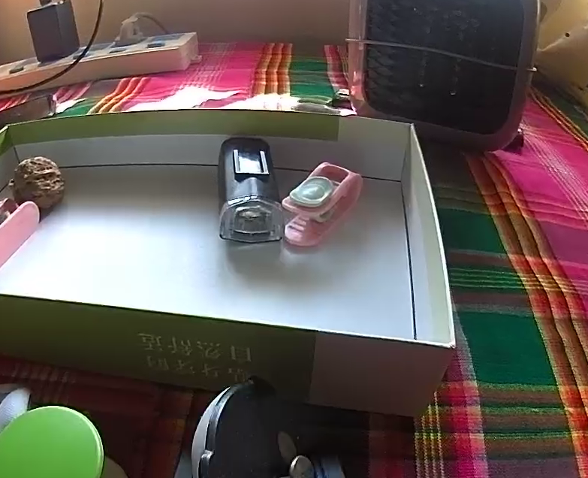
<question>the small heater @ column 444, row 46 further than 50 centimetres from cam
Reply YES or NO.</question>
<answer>NO.</answer>
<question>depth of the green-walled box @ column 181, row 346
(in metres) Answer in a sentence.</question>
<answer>Looking through the camera, the green-walled box @ column 181, row 346 is about 0.127 metres away.</answer>
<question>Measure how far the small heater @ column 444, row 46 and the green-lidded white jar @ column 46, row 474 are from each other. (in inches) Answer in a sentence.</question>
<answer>In the real scene, the small heater @ column 444, row 46 and the green-lidded white jar @ column 46, row 474 are separated by 11.1 inches, point to point.</answer>
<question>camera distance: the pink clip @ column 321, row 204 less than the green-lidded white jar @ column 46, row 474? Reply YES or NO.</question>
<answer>NO.</answer>
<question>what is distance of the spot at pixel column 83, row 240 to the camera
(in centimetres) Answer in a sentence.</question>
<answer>The spot at pixel column 83, row 240 has a depth from the camera of 20.2 centimetres.</answer>
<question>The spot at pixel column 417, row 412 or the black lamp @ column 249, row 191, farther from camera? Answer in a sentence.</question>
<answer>Of the pair the spot at pixel column 417, row 412 and the black lamp @ column 249, row 191, the one farther out is the black lamp @ column 249, row 191.</answer>
